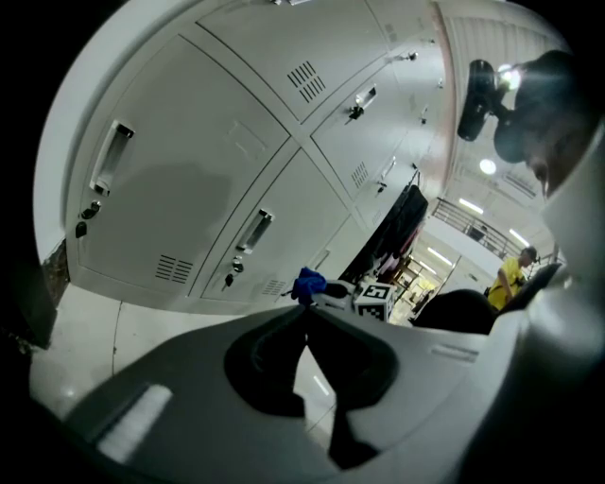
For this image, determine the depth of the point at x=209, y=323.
317 mm
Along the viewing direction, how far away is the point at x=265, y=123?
197 mm
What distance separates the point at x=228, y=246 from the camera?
279 mm
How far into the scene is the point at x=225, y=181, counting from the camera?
214 mm
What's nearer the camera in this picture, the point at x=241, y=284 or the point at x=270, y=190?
the point at x=270, y=190
